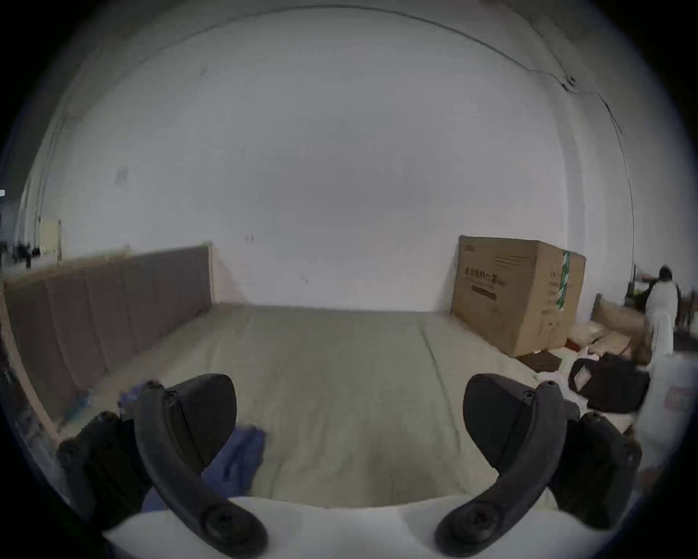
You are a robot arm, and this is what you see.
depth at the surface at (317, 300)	1.17 meters
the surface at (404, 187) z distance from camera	1.07 meters
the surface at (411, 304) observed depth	1.21 meters
